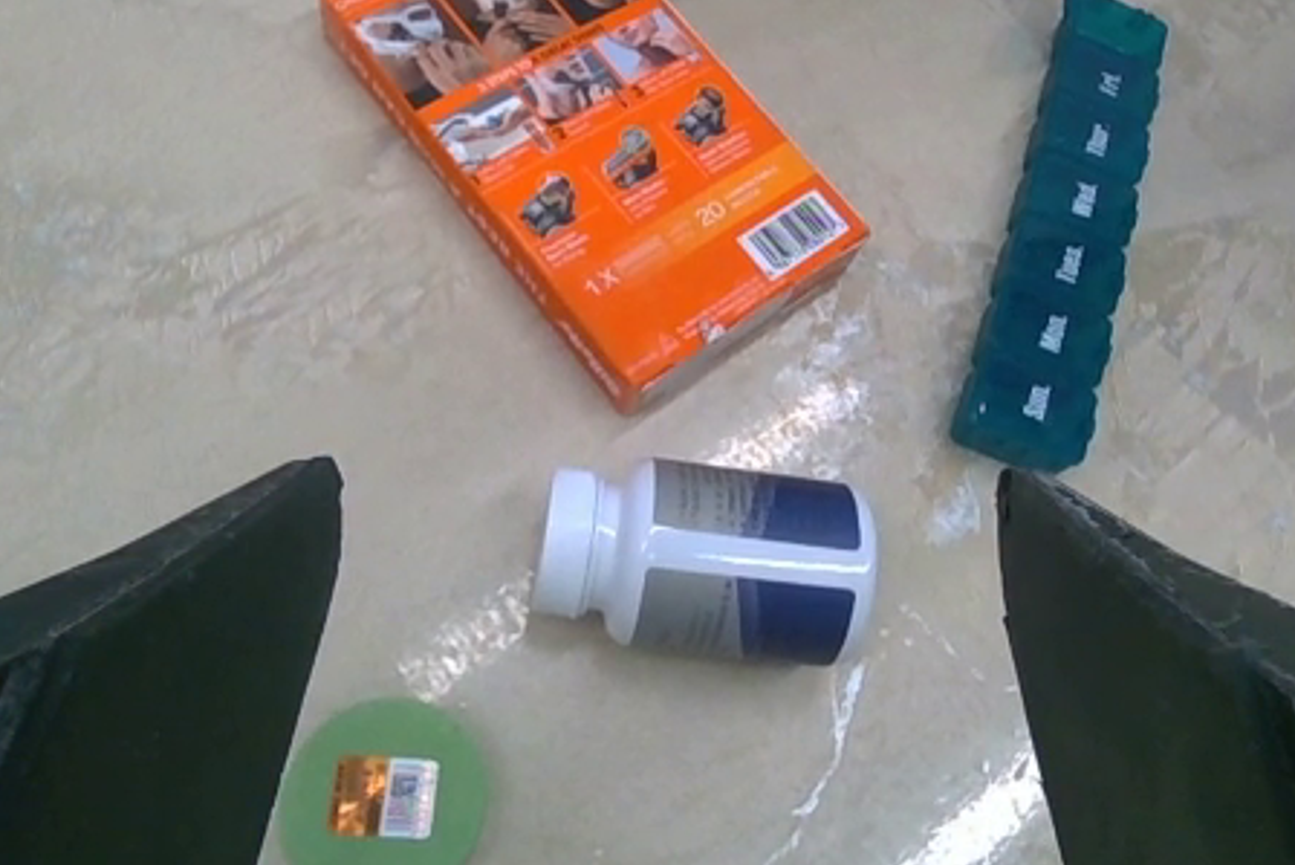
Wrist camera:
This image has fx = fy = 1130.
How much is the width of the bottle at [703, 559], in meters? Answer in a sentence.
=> The width across the bottle at [703, 559] works out to 0.048 meters.
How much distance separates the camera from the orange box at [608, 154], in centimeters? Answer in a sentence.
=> Relative to the camera, the orange box at [608, 154] sits at a depth of 36.3 centimeters.
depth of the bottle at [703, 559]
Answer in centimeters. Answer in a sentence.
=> The distance from the camera to the bottle at [703, 559] is 28.6 centimeters.
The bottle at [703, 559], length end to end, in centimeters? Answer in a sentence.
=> The estimate for the length of the bottle at [703, 559] is 8.6 centimeters.
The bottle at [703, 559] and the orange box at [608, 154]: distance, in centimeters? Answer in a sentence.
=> In the real scene, the bottle at [703, 559] and the orange box at [608, 154] are separated by 14.0 centimeters, point to point.
